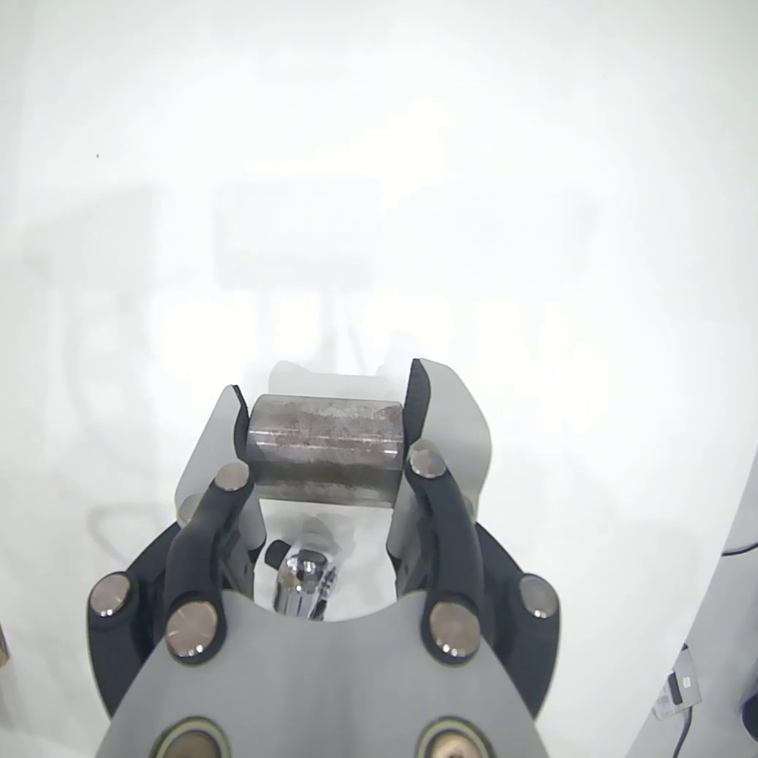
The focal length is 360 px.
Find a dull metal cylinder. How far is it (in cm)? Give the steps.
Location: (310, 448)
Edge pixels: (321, 501), (328, 398)
Size in pixels = √((328 − 321)² + (501 − 398)²) = 103 px
True size ≈ 3.3 cm
Depth = focal length × true size / size in pixels = 360 × 3.3 / 103 = 11.5 cm
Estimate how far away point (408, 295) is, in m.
0.137
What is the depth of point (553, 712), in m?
0.177
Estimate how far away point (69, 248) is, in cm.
14.4
